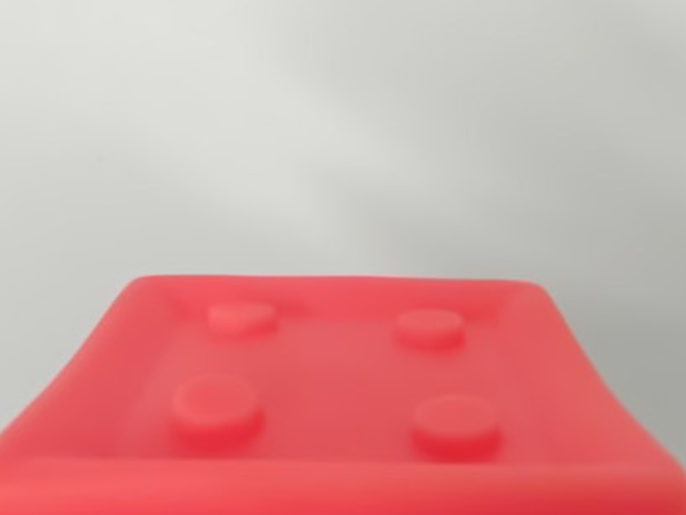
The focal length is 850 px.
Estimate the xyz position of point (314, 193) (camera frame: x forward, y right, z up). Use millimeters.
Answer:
(224, -7, 17)

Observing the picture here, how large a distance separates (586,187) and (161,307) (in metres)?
0.155

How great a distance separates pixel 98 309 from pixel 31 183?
0.122ft

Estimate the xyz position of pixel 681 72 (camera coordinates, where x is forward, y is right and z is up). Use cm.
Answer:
(21.7, 8.5, 4.6)

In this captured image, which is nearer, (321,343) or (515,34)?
(321,343)

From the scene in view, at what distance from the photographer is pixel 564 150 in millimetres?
221

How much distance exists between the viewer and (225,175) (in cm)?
22.2

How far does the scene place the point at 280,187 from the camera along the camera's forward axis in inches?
8.78

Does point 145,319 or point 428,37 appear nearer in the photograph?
point 145,319

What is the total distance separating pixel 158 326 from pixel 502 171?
5.80 inches

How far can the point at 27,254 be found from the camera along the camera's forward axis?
0.227 meters

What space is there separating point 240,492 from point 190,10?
17.1cm

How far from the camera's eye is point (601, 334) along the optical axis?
9.18 inches

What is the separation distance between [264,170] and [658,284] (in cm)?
11.0

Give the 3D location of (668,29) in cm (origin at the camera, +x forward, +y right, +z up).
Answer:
(21.5, 8.1, 5.7)

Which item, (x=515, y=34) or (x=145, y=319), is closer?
(x=145, y=319)

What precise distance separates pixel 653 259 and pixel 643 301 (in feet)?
0.039

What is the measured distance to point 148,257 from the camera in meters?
0.227

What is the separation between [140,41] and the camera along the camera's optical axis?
21.4 cm

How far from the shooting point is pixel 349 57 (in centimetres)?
21.6

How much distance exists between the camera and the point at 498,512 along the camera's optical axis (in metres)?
0.065
